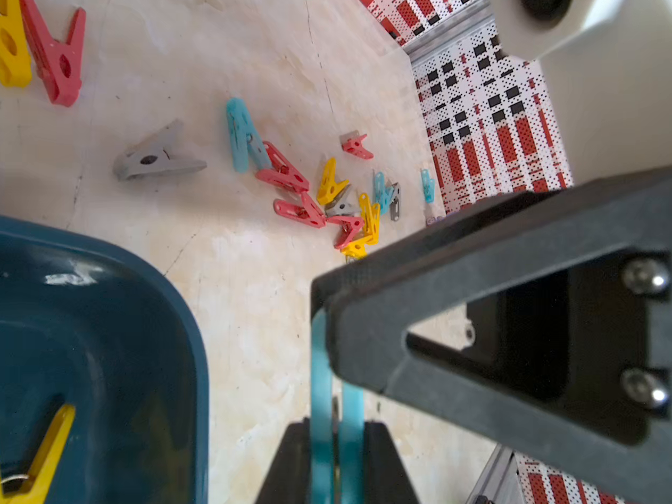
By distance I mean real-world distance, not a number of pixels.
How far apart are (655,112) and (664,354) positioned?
6.2cm

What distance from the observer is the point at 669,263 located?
6.9 centimetres

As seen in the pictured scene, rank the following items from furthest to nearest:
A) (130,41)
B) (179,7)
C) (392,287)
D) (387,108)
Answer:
(387,108) > (179,7) > (130,41) > (392,287)

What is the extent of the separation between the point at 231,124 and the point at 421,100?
62.1cm

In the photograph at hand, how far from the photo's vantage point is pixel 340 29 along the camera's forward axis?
0.49m

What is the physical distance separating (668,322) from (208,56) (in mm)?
303

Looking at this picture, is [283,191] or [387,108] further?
[387,108]

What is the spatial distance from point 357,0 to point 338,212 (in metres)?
0.42

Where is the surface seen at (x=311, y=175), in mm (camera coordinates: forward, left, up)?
(350, 24, 71)

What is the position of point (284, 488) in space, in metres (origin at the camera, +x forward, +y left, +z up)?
(0.071, 0.010, -0.043)

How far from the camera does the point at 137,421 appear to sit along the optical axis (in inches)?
6.15

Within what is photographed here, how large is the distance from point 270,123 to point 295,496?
11.58 inches

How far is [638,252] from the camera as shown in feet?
0.24

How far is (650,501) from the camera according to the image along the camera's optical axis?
70 mm

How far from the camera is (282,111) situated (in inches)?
13.21

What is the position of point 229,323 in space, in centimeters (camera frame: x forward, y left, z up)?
(23.6, 7.0, -4.4)

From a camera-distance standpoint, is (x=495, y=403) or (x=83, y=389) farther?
(x=83, y=389)

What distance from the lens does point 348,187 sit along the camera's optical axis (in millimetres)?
382

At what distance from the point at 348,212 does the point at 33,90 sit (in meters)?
0.26

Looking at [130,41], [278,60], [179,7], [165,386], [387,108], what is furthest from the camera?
[387,108]

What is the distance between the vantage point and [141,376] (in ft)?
0.51

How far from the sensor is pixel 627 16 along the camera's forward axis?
90 millimetres

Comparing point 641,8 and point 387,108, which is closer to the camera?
point 641,8
